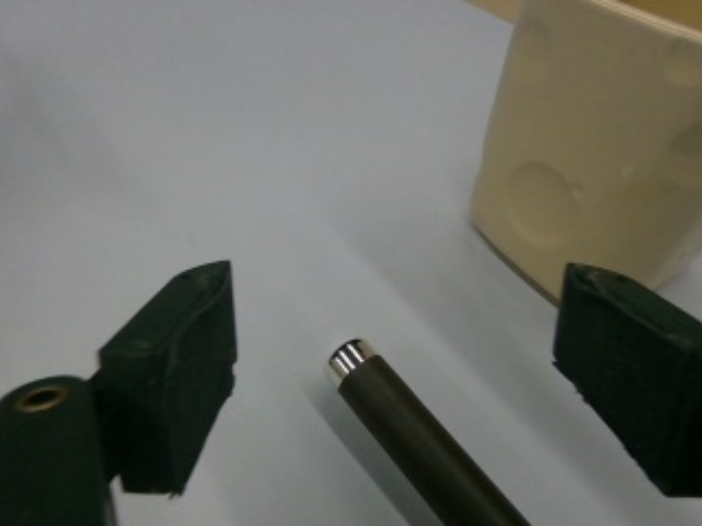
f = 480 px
Order the spatula at (417, 430) and the spot at (316, 391) by distance to the camera: which is closest?
Answer:
The spatula at (417, 430)
What's the z-distance of the spot at (71, 456) from the camera?
Answer:
5.3 centimeters
For this image, determine the depth of the spot at (235, 38).
Answer:
34.5 centimeters
How much distance separates the camera from the spot at (343, 191)?
Answer:
24.0 centimeters
Is the spot at (422, 40) more than 50 centimeters from where the picture was taken?
Answer:
No
Compute the depth of the spot at (659, 325) in camera coordinates.
Answer:
7.2 centimeters
